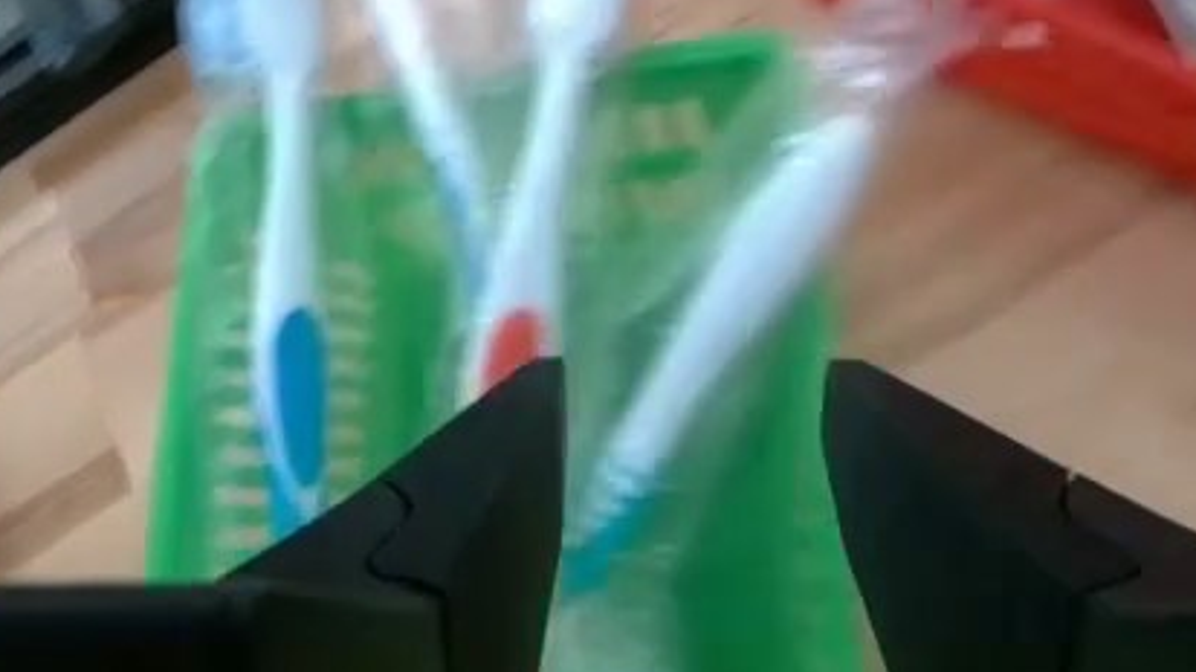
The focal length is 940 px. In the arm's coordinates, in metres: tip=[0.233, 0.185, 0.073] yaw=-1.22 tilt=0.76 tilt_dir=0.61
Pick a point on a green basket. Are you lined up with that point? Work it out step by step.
Green basket: pixel (233, 343)
Spot straight below the gripper: (746, 465)
Offset right in the image ≈ -0.086 m
Offset up in the image ≈ 0.022 m
Image right, in the arm's axes = (cos(yaw), sin(yaw)) = (cos(-1.22), sin(-1.22)) = (0.344, -0.939)
Image up, in the arm's axes = (-sin(yaw), cos(yaw)) = (0.939, 0.344)
Move = offset right × image right + offset up × image up = -0.086 × (0.344, -0.939) + 0.022 × (0.939, 0.344) = (-0.009, 0.088) m
Goal = tip + move = (0.233, 0.185) + (-0.009, 0.088) = (0.224, 0.273) m
Length of the move = √((-0.009)² + 0.088²) = 0.088 m
Lined up (within 0.02 m)? 0.088 ≥ 0.02, so no
